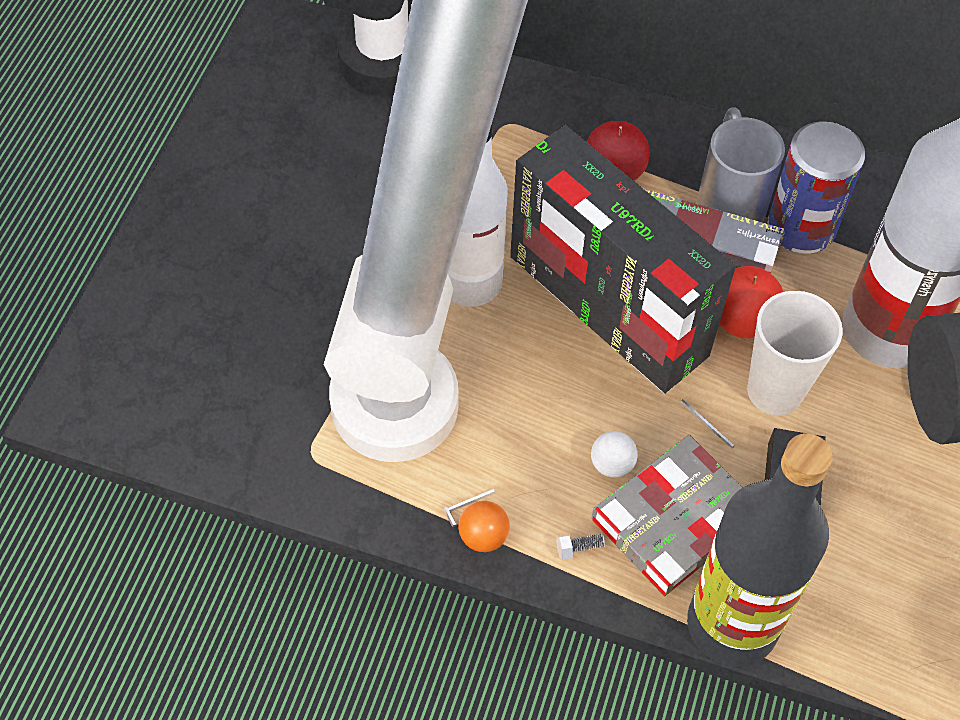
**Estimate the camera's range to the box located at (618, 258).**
1.25 meters

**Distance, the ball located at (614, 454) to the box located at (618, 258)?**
0.17 meters

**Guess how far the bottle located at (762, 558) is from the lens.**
1.04 meters

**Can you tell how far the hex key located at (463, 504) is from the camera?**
1.27 meters

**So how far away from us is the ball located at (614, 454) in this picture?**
1.26 meters

